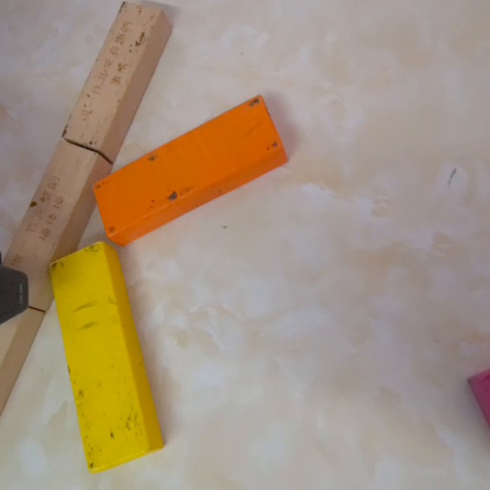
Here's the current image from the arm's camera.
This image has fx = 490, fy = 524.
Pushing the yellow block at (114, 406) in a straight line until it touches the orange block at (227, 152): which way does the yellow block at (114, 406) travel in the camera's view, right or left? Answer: right
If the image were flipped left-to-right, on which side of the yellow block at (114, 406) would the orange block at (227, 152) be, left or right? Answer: left
